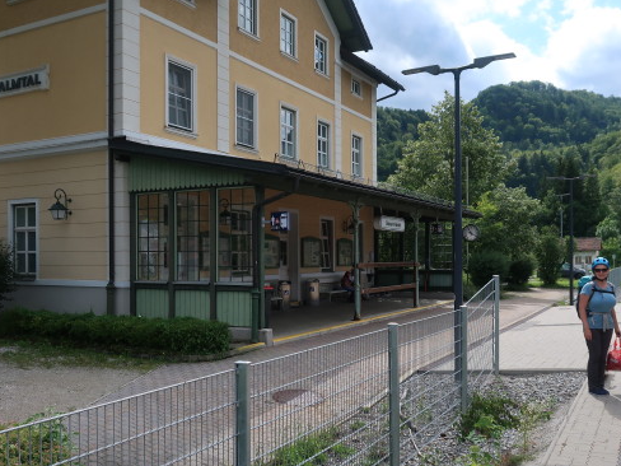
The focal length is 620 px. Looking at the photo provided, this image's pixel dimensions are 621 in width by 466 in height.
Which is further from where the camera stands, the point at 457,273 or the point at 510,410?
the point at 457,273

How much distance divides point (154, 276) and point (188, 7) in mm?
6765

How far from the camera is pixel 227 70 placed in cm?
1651

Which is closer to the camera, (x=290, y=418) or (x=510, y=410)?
(x=290, y=418)

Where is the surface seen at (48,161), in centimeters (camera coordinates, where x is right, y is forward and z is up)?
(-606, 1446, 166)

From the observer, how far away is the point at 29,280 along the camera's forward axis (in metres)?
14.7

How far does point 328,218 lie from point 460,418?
15.1 metres

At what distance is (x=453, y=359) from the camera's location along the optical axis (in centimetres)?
656

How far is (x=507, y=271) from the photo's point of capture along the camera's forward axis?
100 feet

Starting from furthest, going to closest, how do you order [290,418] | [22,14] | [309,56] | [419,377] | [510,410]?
[309,56]
[22,14]
[510,410]
[419,377]
[290,418]

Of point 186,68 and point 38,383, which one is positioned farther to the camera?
point 186,68

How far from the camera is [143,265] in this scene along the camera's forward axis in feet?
43.9

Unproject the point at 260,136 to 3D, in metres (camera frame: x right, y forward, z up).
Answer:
(-1.45, 17.97, 2.77)

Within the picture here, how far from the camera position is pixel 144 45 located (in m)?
13.9

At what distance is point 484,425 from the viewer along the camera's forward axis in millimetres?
6587

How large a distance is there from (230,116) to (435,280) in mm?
13734

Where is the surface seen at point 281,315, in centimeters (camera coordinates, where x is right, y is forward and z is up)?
(-79, 1697, -228)

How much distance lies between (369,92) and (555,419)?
19.6 meters

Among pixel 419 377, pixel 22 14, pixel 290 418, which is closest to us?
pixel 290 418

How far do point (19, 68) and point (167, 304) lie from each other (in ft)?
23.6

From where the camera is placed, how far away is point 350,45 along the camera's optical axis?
23.0 m

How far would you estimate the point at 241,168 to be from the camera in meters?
11.5

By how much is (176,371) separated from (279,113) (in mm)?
10874
